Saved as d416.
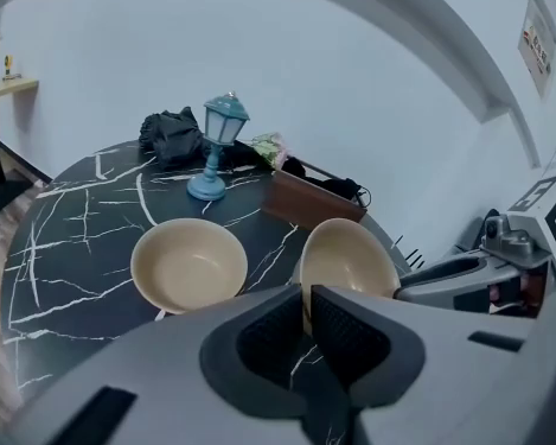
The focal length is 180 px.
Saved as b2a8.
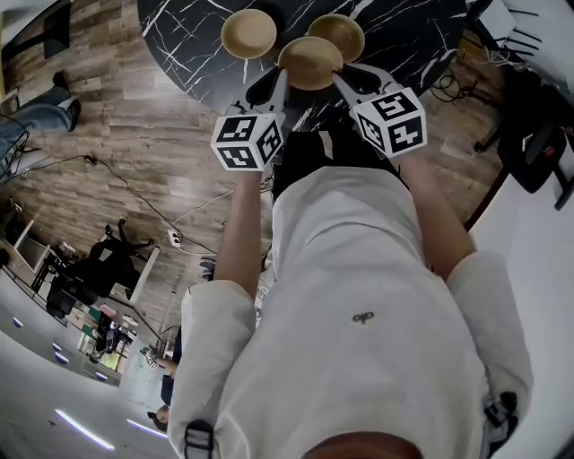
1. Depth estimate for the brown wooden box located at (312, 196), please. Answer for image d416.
12.9 inches.
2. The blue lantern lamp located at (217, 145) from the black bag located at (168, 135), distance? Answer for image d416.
5.9 inches.
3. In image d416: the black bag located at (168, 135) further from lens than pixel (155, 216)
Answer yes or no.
Yes.
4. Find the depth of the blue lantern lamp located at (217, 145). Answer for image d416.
10.8 inches.
